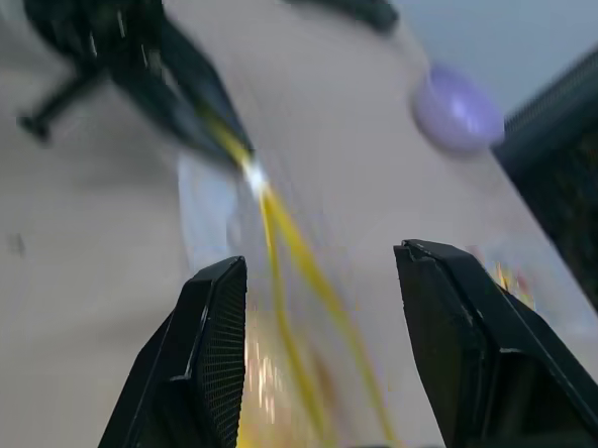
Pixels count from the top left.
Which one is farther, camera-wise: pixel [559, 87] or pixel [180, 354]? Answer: I think pixel [559, 87].
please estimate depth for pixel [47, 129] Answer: Roughly 17.9 centimeters.
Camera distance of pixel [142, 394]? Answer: 6.1 centimeters.
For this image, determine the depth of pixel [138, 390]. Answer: Its depth is about 6.2 centimeters.
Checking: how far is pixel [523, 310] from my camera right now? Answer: Looks like 6.7 centimeters.
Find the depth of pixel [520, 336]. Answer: Roughly 6.4 centimeters from the viewpoint.
